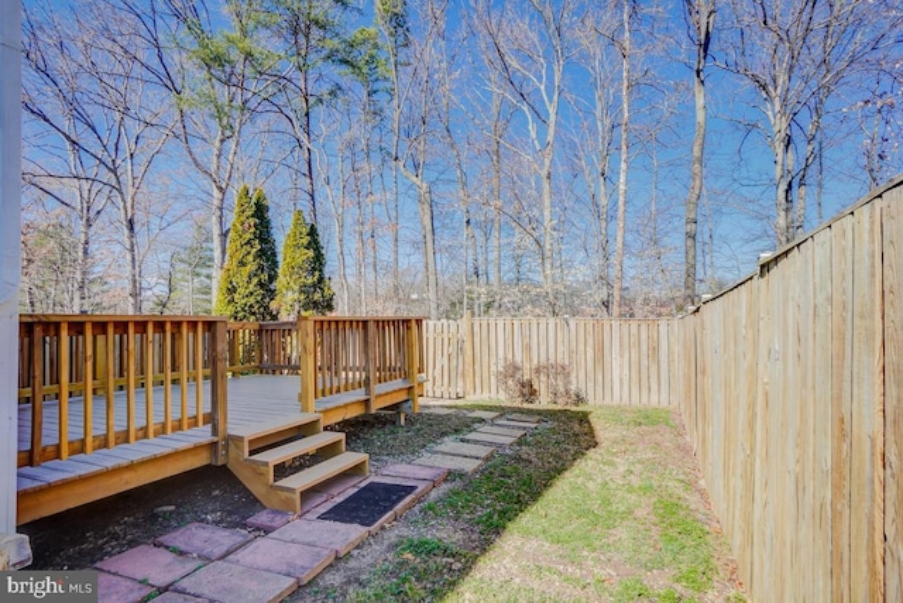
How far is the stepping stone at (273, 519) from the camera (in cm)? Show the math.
Edges: (245, 524), (295, 516)
True size ≈ 33.7 cm
Size in pixels = √((295 - 245)² + (524 - 516)²) = 51 px
Focal length ≈ 480 px
Depth = focal length · true size / size in pixels = 480 · 33.7 / 51 = 317.2 cm
